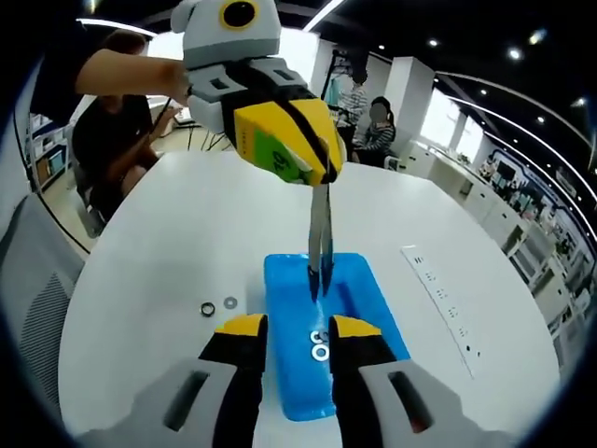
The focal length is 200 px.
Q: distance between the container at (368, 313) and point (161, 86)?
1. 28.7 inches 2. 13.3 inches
2
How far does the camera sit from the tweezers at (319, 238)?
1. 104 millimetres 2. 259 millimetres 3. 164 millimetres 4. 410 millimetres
1
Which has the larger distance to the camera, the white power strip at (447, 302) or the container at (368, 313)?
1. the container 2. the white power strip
2
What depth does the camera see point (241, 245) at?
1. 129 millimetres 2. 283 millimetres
2
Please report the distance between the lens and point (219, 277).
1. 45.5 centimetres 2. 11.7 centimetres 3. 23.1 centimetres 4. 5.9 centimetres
3
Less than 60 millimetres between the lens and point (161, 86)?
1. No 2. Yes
1
